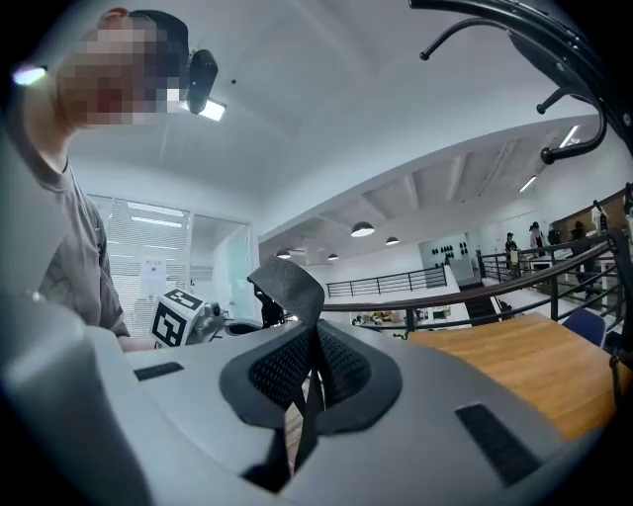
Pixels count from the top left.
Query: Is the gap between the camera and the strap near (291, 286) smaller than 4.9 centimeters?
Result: no
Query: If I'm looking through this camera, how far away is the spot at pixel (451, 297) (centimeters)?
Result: 89.3 centimeters
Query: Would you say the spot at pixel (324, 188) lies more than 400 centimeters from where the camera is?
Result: no
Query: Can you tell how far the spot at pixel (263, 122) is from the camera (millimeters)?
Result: 1796 millimeters
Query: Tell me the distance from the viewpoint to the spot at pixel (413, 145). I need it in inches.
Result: 42.0 inches
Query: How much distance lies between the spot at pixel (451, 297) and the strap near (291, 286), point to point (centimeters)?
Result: 136.1 centimeters
